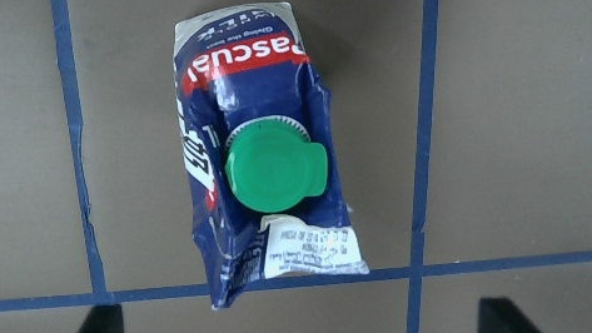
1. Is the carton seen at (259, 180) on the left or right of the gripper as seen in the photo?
From what I can see, left.
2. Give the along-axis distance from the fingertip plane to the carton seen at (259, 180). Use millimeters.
About 45 mm, forward only.
